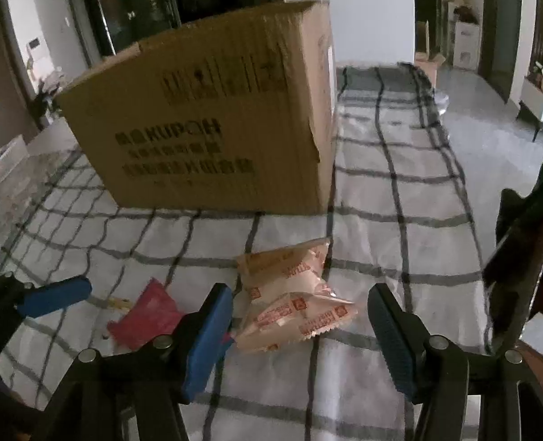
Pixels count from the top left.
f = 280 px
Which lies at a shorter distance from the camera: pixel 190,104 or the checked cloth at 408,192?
Pixel 190,104.

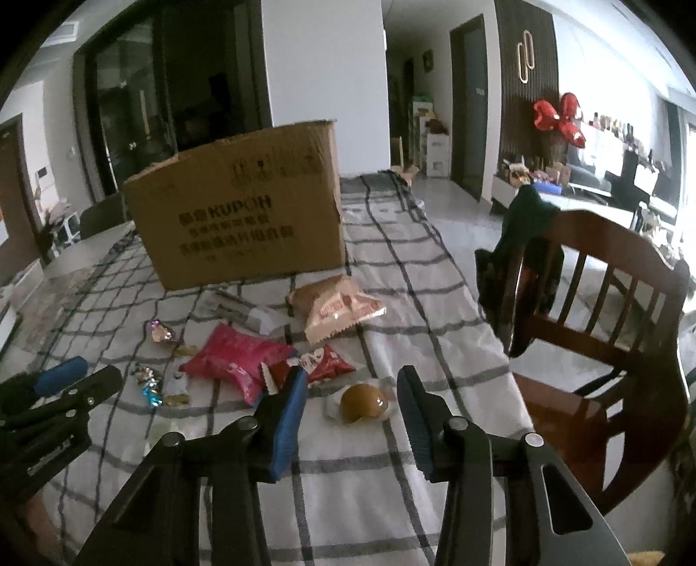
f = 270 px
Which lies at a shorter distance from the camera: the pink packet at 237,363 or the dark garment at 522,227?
The pink packet.

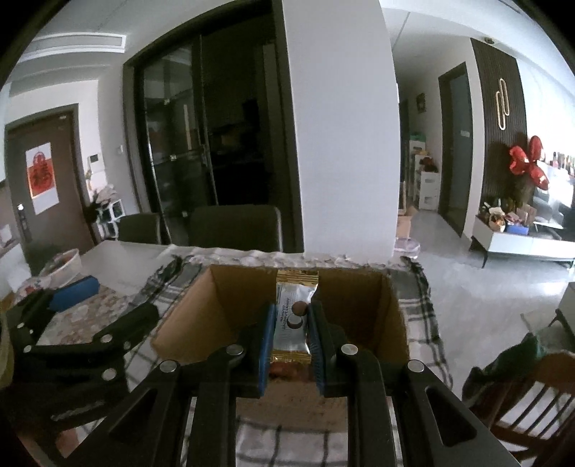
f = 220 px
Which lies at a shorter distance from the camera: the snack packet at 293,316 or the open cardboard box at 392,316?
The snack packet.

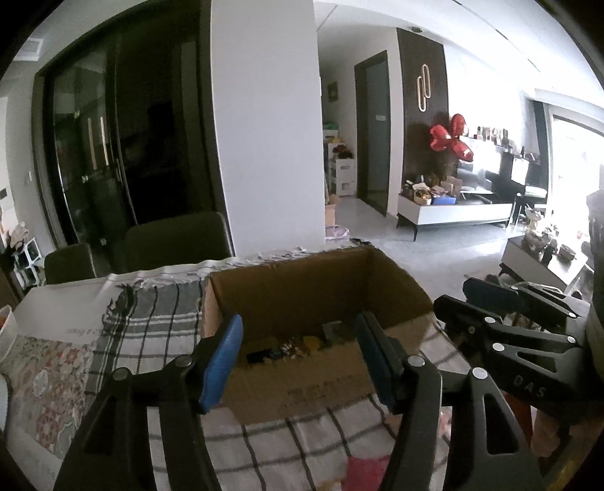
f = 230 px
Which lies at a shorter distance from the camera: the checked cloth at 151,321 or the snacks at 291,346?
The snacks.

